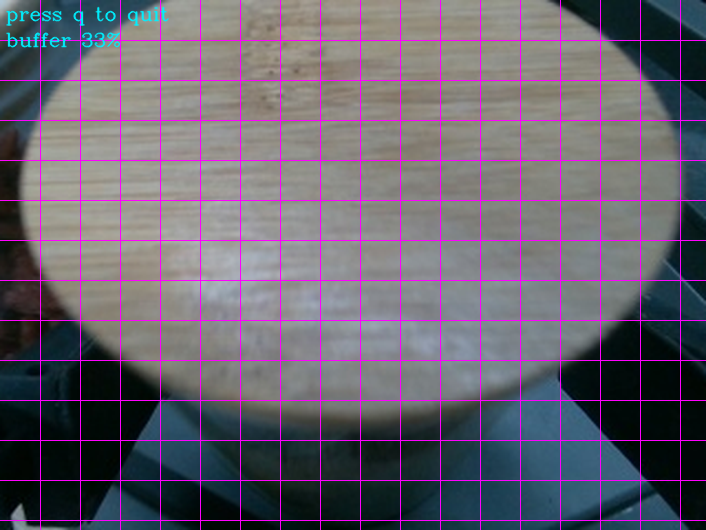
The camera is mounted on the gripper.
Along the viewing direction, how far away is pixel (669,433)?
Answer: It's about 7.2 centimetres away.
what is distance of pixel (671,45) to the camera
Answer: Its depth is about 13.3 centimetres.
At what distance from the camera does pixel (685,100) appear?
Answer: 132.8 centimetres, roughly.
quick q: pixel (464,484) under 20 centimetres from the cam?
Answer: yes
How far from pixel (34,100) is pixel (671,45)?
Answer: Around 15.3 centimetres, point to point.
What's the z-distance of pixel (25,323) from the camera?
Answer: That's 10.2 centimetres.
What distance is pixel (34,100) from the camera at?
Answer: It's 7.8 centimetres away.
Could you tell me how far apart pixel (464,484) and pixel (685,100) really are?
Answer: Estimated: 156.3 centimetres.
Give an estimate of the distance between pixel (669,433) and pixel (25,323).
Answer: Straight line: 12.3 centimetres.
